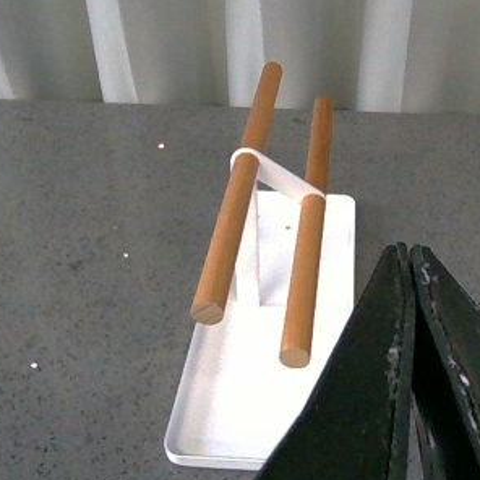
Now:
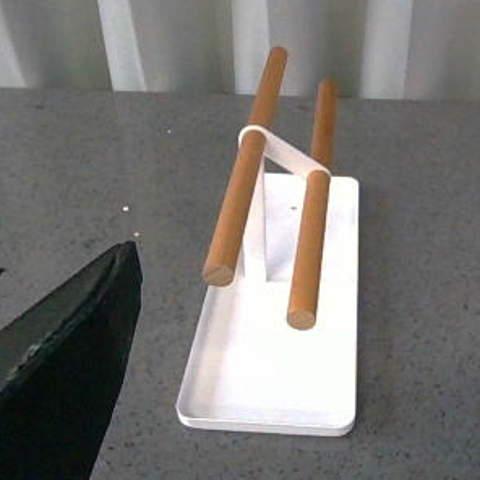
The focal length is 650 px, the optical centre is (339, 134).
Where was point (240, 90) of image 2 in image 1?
[234, 102]
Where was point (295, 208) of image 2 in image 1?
[290, 229]
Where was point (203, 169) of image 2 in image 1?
[195, 185]
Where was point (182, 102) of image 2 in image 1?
[174, 115]
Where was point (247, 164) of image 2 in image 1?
[239, 191]
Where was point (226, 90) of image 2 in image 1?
[219, 102]
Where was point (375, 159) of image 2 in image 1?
[372, 175]
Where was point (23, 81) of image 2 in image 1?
[11, 93]
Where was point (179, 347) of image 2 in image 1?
[168, 377]
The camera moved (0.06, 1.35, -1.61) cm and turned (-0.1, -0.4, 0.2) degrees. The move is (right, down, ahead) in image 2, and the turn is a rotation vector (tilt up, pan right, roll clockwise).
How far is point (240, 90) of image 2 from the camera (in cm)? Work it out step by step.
Match in image 1: (234, 102)
Lens distortion: small
Corrected for the turn = (234, 102) rotated by (0.1, 0.4, -0.2) degrees = (239, 101)
Disparity in y = 101 - 90 = 11 px
Pixels from centre = 101 - 134 = -33 px
Depth = (focal length * move down - pixels from centre * move ahead) / disparity = (650 * 1.35 - (-33) * (-1.61)) / 11 = (877.5 - 53.13) / 11 = 824.37 / 11 = 74.9 cm
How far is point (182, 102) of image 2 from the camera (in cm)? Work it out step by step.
Match in image 1: (174, 115)
Lens distortion: small
Corrected for the turn = (174, 115) rotated by (0.1, 0.4, -0.2) degrees = (179, 114)
Disparity in y = 114 - 102 = 12 px
Pixels from centre = 114 - 134 = -20 px
Depth = (focal length * move down - pixels from centre * move ahead) / disparity = (650 * 1.35 - (-20) * (-1.61)) / 12 = (877.5 - 32.2) / 12 = 845.3 / 12 = 70.4 cm
